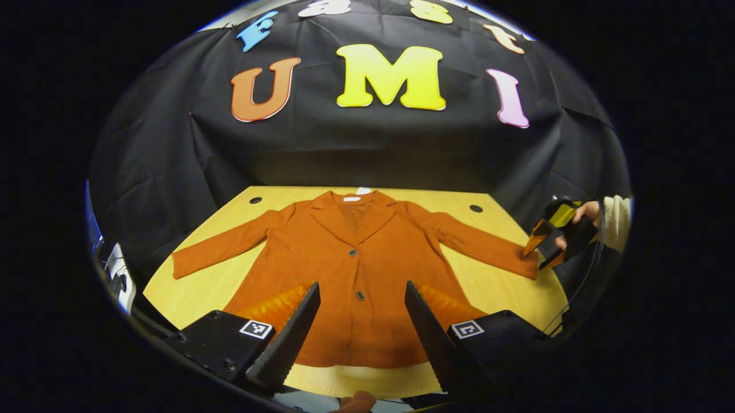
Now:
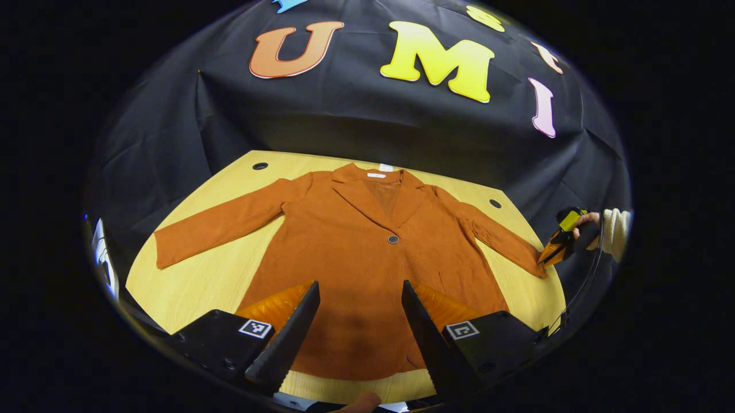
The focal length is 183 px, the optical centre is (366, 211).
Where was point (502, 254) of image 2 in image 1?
[476, 259]
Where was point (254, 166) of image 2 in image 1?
[250, 200]
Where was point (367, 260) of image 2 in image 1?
[327, 270]
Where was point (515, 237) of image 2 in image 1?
[496, 239]
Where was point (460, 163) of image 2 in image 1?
[433, 175]
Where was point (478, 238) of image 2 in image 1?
[445, 245]
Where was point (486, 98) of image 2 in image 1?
[441, 105]
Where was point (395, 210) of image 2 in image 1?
[361, 227]
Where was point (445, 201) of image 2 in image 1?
[414, 214]
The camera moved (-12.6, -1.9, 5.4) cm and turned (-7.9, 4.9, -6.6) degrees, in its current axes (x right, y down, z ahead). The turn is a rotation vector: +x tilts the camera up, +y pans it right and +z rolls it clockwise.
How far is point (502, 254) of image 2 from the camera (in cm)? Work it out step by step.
Match in image 1: (476, 259)
Lens distortion: too large to triangulate
Depth ≈ 34.8 cm
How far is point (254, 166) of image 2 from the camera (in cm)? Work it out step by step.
Match in image 1: (250, 200)
Lens distortion: too large to triangulate
Depth ≈ 53.7 cm
